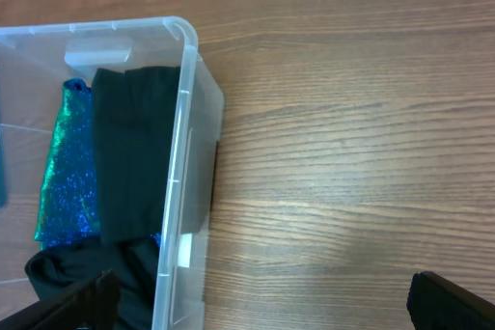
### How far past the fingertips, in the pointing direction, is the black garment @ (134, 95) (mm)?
Around 293 mm to go.

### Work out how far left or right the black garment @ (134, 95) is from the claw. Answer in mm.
Something like 151 mm to the left.

